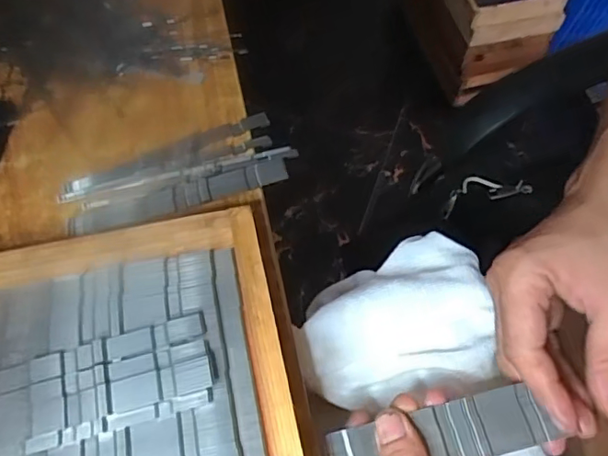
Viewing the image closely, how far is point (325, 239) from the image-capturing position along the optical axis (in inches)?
45.48

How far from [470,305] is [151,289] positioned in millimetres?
214

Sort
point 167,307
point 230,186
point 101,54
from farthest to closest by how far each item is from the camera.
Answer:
point 101,54 → point 230,186 → point 167,307

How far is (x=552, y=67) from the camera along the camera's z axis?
58.4cm

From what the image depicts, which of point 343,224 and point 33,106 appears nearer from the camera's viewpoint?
point 33,106

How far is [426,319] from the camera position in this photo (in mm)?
368

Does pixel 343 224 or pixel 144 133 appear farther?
pixel 343 224

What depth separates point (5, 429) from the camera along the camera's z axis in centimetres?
26.3

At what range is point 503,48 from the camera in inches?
46.63

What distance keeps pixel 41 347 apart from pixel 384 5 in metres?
1.393

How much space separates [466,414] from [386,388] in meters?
0.063

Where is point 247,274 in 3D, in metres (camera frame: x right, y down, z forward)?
(-0.029, 0.024, 0.282)

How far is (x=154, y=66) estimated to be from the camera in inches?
15.19

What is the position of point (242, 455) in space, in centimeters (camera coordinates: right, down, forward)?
(-3.0, 10.8, 26.2)

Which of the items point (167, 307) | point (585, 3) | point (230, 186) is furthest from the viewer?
point (585, 3)

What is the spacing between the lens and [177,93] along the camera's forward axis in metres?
0.379

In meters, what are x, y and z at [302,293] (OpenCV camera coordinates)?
(-0.005, 0.132, 1.105)

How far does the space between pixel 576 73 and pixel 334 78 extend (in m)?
1.031

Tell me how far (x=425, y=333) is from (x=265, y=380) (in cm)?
14.4

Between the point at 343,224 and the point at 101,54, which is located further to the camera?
the point at 343,224

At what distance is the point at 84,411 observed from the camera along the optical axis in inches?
10.40

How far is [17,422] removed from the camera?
0.264 meters

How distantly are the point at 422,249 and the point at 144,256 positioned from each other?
21.7 centimetres
